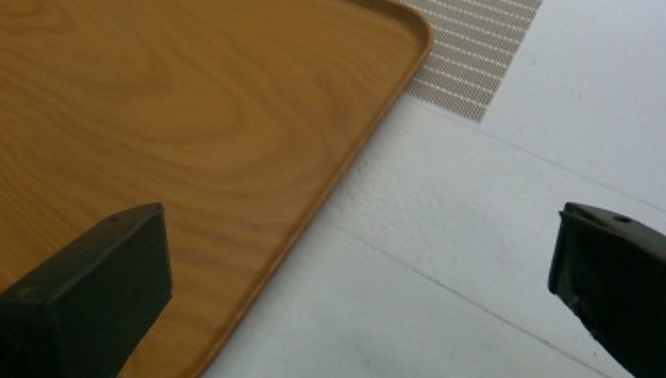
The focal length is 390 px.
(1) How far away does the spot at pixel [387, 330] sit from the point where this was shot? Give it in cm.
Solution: 16.7 cm.
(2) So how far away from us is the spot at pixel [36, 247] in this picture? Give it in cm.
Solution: 18.2 cm.
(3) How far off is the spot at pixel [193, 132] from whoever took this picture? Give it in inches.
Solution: 8.5 in.
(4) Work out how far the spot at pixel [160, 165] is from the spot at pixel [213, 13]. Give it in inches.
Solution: 4.9 in.
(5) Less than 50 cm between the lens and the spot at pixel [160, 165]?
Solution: Yes.
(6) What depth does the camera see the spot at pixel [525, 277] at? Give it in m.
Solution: 0.179 m.
